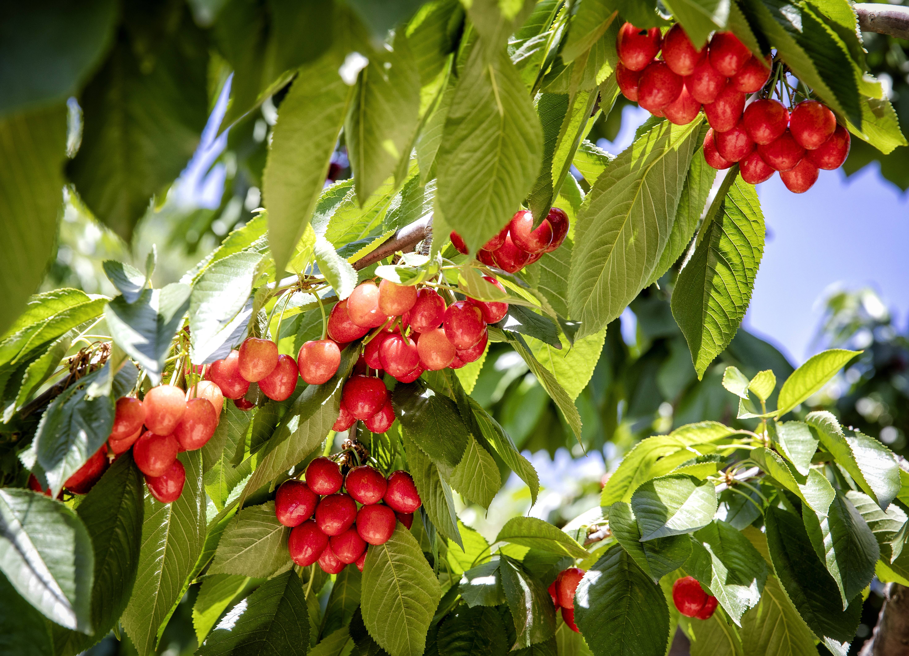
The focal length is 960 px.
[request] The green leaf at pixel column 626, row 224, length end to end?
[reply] 12.3 cm
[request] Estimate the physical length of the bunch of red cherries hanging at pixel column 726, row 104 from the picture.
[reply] 12.0 cm
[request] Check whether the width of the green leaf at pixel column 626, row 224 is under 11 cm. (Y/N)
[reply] Y
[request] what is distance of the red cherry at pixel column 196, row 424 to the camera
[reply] 44.0 cm
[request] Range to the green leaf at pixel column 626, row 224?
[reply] 50.9 cm
